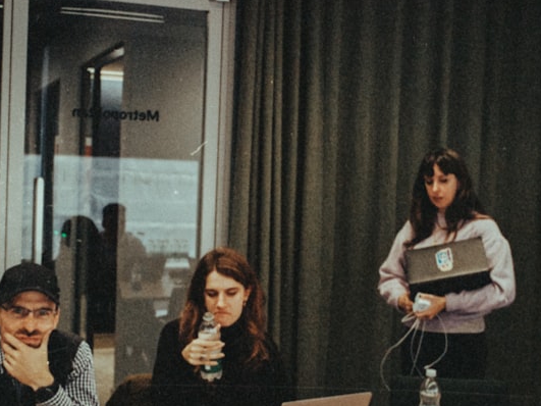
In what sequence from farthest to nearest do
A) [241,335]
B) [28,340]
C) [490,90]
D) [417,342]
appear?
[490,90], [417,342], [241,335], [28,340]

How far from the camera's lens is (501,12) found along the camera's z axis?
4.50 meters

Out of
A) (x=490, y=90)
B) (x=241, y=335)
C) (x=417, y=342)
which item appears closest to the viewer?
(x=241, y=335)

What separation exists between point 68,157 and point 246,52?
95cm

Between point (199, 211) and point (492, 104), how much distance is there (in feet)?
5.59

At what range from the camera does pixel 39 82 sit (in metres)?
3.69

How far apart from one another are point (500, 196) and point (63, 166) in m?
2.33

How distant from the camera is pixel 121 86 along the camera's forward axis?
12.7ft

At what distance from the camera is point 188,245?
4.00 m

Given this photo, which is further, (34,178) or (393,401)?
(34,178)

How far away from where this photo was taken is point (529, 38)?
4.58 m

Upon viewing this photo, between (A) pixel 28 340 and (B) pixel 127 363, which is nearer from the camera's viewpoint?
(A) pixel 28 340

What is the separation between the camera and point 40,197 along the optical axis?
3.70m

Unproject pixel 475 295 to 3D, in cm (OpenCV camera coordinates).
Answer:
(83, 38, 343)

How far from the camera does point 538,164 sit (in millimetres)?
4650

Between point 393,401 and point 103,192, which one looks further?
point 103,192

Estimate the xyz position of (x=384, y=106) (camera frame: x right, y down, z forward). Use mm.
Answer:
(572, -482, 4236)

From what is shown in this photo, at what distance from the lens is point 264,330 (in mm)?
2795

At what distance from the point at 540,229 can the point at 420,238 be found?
1357 mm

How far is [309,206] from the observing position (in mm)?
3997

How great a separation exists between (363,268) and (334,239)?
8.7 inches

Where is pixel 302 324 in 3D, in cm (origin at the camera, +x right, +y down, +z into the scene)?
(15, 58, 399)

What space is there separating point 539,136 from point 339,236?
52.1 inches
